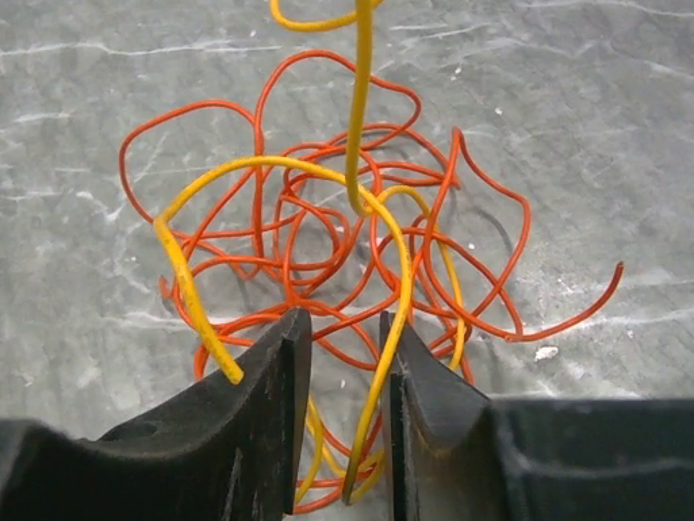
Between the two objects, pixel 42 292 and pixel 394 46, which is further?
pixel 394 46

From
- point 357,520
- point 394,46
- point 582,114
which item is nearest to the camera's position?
point 357,520

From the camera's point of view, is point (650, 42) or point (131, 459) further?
point (650, 42)

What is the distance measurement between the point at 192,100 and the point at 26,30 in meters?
0.12

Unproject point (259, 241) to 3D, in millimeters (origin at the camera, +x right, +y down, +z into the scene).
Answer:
(-31, -7, 206)

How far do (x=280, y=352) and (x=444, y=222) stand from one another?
10.7 centimetres

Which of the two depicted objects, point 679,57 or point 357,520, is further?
point 679,57

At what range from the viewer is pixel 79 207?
9.36 inches

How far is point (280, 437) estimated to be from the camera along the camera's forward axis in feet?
0.34

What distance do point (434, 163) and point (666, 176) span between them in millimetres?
80

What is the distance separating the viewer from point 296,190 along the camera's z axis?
0.22 m

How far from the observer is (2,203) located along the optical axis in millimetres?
246

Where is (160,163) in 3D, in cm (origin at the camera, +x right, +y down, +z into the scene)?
(-7.6, -4.0, 24.0)

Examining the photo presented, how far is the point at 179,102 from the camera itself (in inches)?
10.03

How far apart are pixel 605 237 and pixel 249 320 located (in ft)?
0.40

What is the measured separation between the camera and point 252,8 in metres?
0.28

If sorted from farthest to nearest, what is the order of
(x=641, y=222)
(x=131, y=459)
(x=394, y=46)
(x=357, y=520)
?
(x=394, y=46), (x=641, y=222), (x=357, y=520), (x=131, y=459)

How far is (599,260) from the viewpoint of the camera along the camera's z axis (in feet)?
0.61

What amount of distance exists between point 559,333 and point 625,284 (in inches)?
1.06

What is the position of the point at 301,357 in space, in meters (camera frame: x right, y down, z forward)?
(-0.010, 0.022, 0.136)

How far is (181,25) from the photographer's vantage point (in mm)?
278

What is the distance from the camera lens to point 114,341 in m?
0.21

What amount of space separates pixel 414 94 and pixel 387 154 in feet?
0.10
